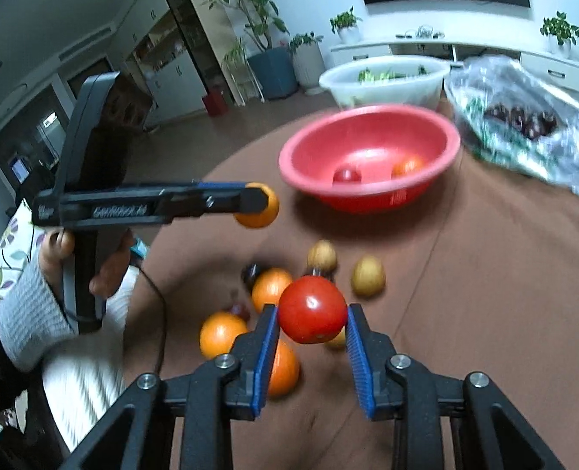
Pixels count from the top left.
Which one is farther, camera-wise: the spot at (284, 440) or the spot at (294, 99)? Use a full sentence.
In terms of distance to the camera, between the spot at (284, 440) and the spot at (294, 99) the larger belongs to the spot at (294, 99).
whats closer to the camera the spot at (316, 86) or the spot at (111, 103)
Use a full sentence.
Out of the spot at (316, 86) and the spot at (111, 103), closest to the camera is the spot at (111, 103).
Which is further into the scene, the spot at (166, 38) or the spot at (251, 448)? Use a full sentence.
Of the spot at (166, 38) and the spot at (251, 448), the more distant from the viewpoint is the spot at (166, 38).
